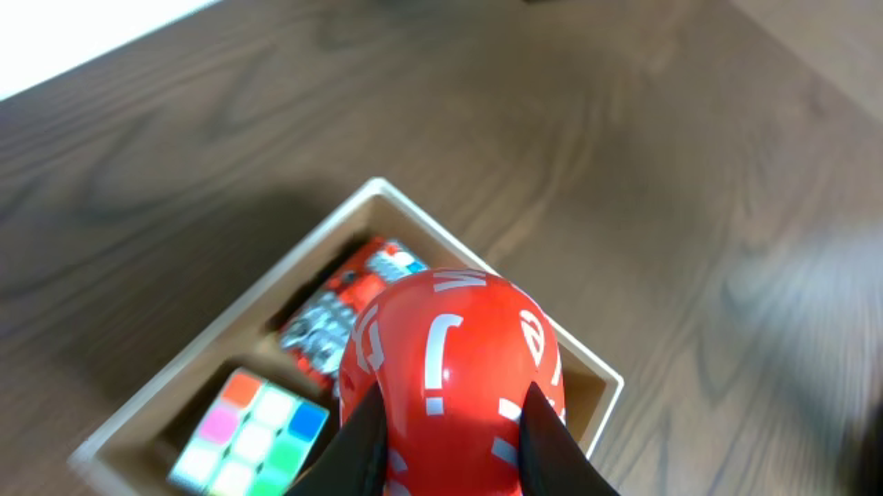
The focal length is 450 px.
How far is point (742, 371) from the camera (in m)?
0.409
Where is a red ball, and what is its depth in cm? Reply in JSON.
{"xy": [451, 342], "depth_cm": 8.0}
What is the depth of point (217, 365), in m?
0.242
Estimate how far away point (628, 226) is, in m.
0.437
